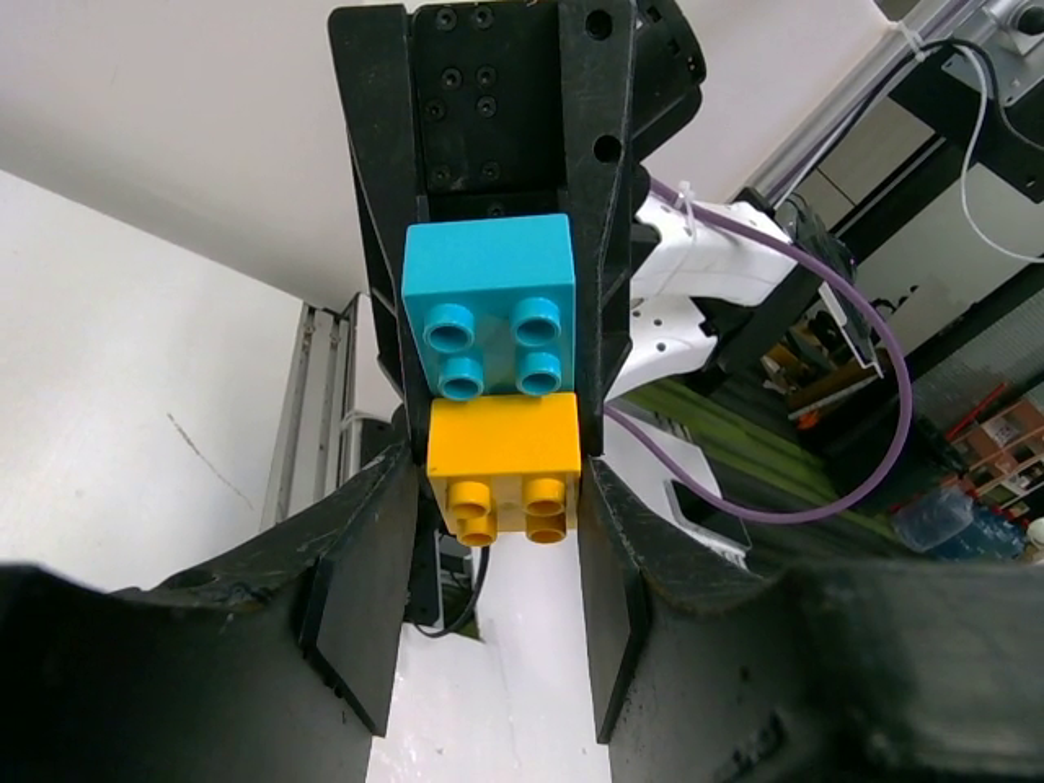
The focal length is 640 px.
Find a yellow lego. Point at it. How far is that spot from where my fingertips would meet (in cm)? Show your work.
Where the fingertips would meet: pixel (495, 469), depth ~ 14.9 cm
Yellow lego: pixel (506, 449), depth ~ 13.0 cm
Ahead = object depth - fingertip depth = 13.0 - 14.9 = -1.9 cm
Right of the fingertips ~ 0.3 cm
Down from the fingertips ~ -0.6 cm
Straight-line distance = sqrt(ahead**2 + right**2 + down**2) = sqrt((-1.9)**2 + 0.3**2 + (-0.6)**2) = 2.0 cm
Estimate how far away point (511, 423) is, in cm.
13.4
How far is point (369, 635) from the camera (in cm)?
9.1
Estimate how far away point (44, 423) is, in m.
0.43
